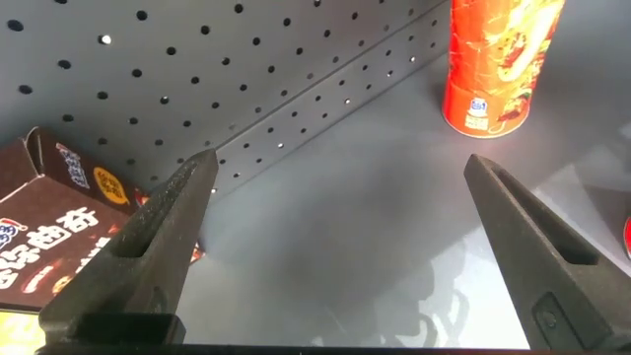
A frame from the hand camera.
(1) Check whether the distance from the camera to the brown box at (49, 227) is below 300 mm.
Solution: yep
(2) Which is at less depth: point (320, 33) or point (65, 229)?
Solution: point (65, 229)
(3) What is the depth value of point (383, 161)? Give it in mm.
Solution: 283 mm
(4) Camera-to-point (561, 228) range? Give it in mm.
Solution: 86 mm
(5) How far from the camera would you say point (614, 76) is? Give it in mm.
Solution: 269 mm
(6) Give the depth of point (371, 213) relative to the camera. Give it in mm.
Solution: 262 mm
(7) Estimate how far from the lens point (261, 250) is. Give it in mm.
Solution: 270 mm
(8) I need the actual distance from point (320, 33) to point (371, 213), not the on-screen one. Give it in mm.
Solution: 144 mm
